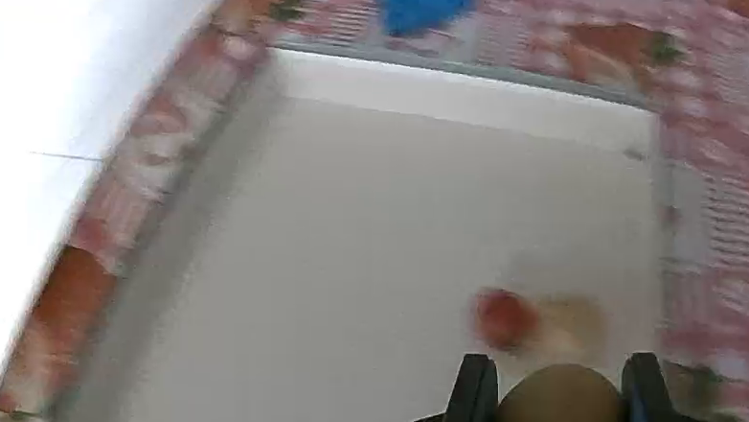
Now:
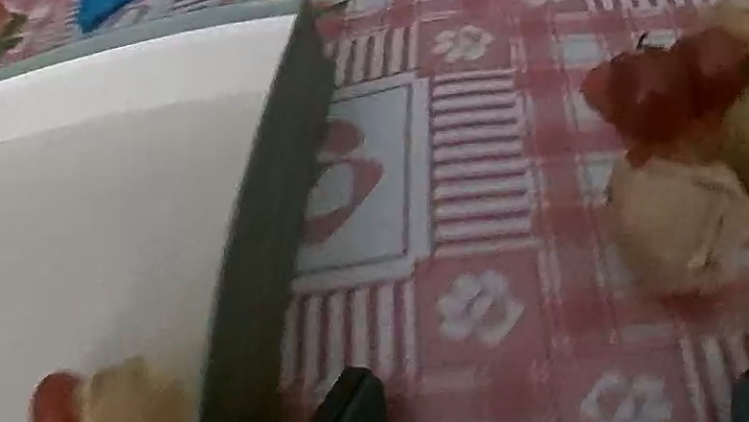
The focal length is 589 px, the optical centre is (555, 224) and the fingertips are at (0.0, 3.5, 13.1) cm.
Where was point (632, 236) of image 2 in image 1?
out of view
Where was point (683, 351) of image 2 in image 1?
out of view
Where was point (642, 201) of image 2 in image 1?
out of view
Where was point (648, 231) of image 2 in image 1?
out of view
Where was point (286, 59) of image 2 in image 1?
[654, 144]
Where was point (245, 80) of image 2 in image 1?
[594, 138]
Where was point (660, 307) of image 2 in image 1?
out of view
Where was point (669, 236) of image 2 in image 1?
out of view
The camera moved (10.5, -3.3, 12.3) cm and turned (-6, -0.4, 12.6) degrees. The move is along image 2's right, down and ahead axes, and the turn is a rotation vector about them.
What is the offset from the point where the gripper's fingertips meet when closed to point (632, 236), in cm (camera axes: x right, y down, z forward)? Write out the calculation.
Match in image 1: out of view, so can't triangulate
Estimated depth ≈ 12.3 cm
Right of the camera = (x - centre x) · depth / focal length = (632 - 555) · 12.3 / 589 = 1.6 cm
Down from the camera = (y - centre y) · depth / focal length = (236 - 224) · 12.3 / 589 = 0.3 cm
From the fingertips = (right, down, depth) - fingertips = (1.6, 0.3, 12.3) - (0.0, 3.5, 13.1) = (1.6, -3.2, -0.8) cm
Between the fingers? no
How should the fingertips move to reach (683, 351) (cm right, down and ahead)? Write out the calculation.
Match in image 1: out of view, so can't triangulate
Estimated depth ≈ 13.0 cm
Right of the camera = (x - centre x) · depth / focal length = (683 - 555) · 13.0 / 589 = 2.8 cm
Down from the camera = (y - centre y) · depth / focal length = (351 - 224) · 13.0 / 589 = 2.8 cm
From the fingertips = (right, down, depth) - fingertips = (2.8, 2.8, 13.0) - (0.0, 3.5, 13.1) = (2.8, -0.7, -0.1) cm
Between the fingers? maybe
